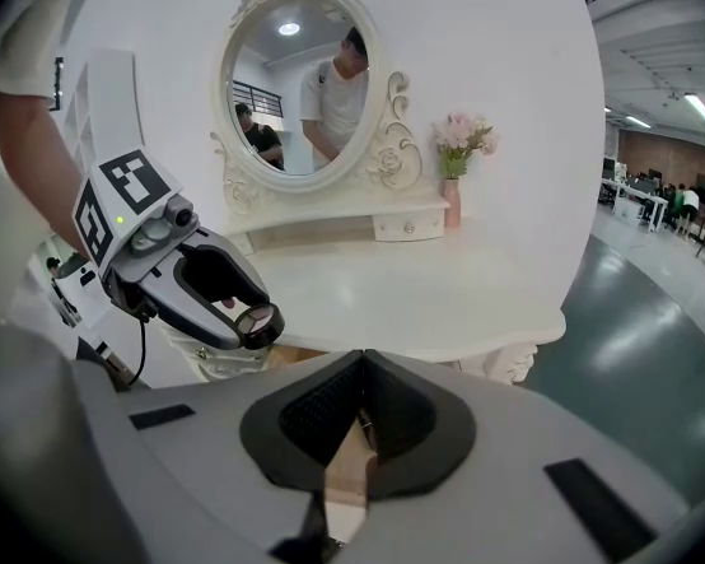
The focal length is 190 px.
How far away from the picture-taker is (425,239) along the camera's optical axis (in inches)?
17.31

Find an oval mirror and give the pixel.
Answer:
(295, 80)

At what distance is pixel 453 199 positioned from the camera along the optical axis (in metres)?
0.430

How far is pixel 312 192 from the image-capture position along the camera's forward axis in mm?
530

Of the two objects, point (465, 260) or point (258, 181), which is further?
point (258, 181)

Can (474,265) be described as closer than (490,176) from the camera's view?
Yes

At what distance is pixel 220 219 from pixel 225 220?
0.027m

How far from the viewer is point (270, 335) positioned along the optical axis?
170 millimetres

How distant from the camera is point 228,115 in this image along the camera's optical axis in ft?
1.391

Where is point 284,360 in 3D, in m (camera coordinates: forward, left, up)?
(0.342, 0.126, -0.147)

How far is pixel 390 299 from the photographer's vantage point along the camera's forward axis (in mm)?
305

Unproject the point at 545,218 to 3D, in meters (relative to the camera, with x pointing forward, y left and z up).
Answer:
(0.433, -0.627, 0.193)

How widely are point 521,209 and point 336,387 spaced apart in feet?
2.240

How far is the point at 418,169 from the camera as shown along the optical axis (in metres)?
0.434

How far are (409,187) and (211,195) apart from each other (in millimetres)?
691

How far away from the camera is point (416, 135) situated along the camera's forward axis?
0.387 m

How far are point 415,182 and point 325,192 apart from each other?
260 mm

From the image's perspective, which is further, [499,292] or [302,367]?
[499,292]
